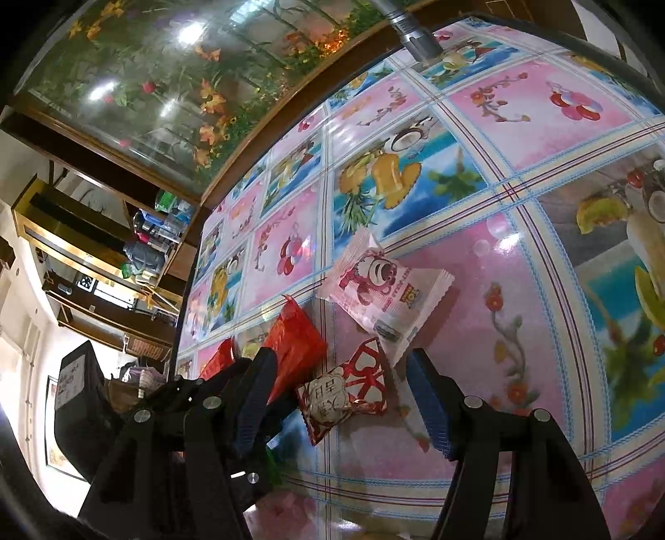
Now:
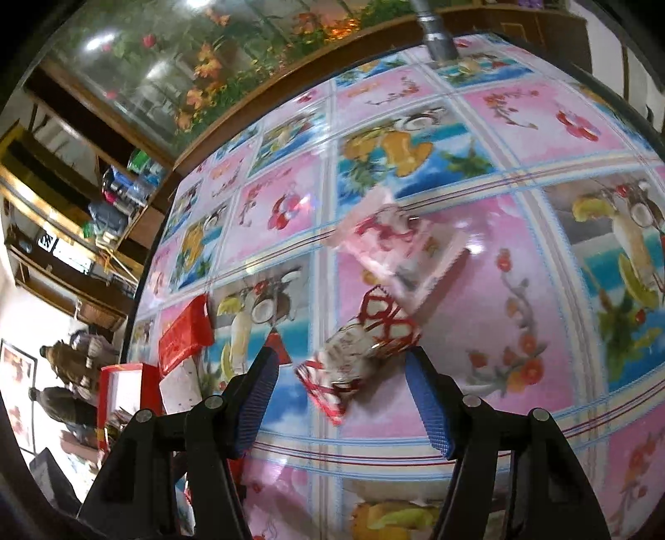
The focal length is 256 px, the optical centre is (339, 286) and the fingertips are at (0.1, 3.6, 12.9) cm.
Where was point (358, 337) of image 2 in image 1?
[339, 389]
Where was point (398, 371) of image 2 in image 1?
[384, 423]
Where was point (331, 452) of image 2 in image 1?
[334, 486]
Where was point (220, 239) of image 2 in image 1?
[240, 283]
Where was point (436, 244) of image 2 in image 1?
[415, 291]
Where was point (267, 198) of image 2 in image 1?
[276, 241]
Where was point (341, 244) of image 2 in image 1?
[330, 296]
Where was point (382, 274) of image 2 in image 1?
[366, 327]
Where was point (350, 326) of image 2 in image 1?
[336, 374]
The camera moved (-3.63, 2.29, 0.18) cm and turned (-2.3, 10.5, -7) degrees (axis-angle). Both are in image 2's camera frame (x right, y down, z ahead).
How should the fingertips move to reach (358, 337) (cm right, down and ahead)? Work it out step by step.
Same point in image 1: (339, 389)
Lens distortion: small
With the camera's turn undone = (339, 389) rotated by (2.3, -10.5, 7) degrees = (280, 376)
Disparity in x = 280 − 358 = -78 px
Pixels from centre = 280 − 339 = -59 px
Depth = (focal length × move right − pixels from centre × move ahead) / disparity = (256 × (-3.63) − (-59) × 0.18) / (-78) = (-929.28 − (-10.62)) / (-78) = -918.66 / (-78) = 11.8 cm
Right of the camera = (x − centre x) × depth / focal length = (358 − 339) × 11.8 / 256 = 0.9 cm
Down from the camera = (y − centre y) × depth / focal length = (337 − 286) × 11.8 / 256 = 2.4 cm
Offset = (right, down, depth) − fingertips = (0.9, 2.4, 11.8) − (0.1, 3.6, 12.9) = (0.8, -1.2, -1.1) cm
Between the fingers? maybe
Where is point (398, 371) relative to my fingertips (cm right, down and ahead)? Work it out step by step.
Same point in image 1: (384, 423)
Lens distortion: large, but it mostly cancels out here
With the camera's turn undone = (384, 423) rotated by (2.3, -10.5, 7) degrees = (320, 410)
Disparity in x = 320 − 398 = -78 px
Pixels from centre = 320 − 339 = -19 px
Depth = (focal length × move right − pixels from centre × move ahead) / disparity = (256 × (-3.63) − (-19) × 0.18) / (-78) = (-929.28 − (-3.42)) / (-78) = -925.86 / (-78) = 11.9 cm
Right of the camera ≈ 2.9 cm
Down from the camera ≈ 4.2 cm
Offset = (right, down, depth) − fingertips = (2.9, 4.2, 11.9) − (0.1, 3.6, 12.9) = (2.8, 0.6, -1.0) cm
Between the fingers? maybe
